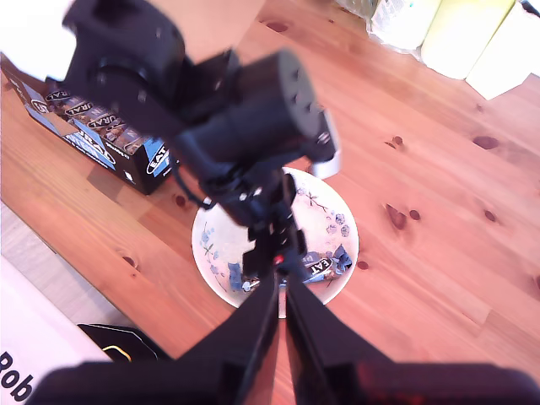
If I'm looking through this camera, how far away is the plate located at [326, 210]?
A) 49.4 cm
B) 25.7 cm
A) 49.4 cm
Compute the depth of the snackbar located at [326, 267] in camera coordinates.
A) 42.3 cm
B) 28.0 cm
A) 42.3 cm
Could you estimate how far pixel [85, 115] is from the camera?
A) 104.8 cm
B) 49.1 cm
B) 49.1 cm
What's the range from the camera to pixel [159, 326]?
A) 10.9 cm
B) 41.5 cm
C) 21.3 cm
B) 41.5 cm
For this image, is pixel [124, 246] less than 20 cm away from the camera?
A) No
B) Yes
A) No
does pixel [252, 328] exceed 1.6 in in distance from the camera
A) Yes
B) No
A) Yes
